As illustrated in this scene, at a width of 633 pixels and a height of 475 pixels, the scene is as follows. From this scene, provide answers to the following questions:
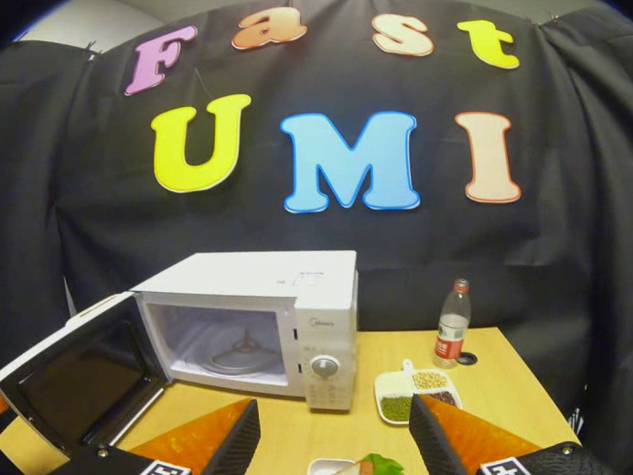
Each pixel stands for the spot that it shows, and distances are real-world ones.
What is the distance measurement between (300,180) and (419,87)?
0.45 m

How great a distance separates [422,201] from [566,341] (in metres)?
0.70

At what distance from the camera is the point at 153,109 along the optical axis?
713 millimetres

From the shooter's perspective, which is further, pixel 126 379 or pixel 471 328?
pixel 471 328

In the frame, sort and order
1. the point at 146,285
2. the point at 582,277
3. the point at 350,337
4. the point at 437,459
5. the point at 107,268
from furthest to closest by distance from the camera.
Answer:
the point at 107,268 > the point at 582,277 > the point at 146,285 > the point at 350,337 > the point at 437,459

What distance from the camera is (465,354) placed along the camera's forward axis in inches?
21.47

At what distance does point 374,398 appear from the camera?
452mm

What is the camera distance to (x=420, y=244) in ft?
2.36

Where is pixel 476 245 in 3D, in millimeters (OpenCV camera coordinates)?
(423, 13, 694)

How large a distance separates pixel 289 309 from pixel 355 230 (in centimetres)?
37.1

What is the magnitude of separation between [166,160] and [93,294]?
0.54 m

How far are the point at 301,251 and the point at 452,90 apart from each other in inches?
26.11

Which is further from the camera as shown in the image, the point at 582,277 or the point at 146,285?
the point at 582,277

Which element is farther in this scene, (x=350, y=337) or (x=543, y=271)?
(x=543, y=271)

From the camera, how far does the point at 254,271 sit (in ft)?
1.86

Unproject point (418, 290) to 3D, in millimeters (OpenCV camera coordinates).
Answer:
(273, 156, 732)

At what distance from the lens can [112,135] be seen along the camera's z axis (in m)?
0.74

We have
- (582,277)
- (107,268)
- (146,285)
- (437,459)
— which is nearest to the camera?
(437,459)

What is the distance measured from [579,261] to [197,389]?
110.7cm

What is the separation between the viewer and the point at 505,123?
25.08 inches

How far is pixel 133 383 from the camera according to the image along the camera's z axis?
41.5 centimetres

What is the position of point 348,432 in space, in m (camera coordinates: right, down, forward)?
(0.050, 0.357, 0.372)

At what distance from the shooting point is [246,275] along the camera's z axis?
540 mm
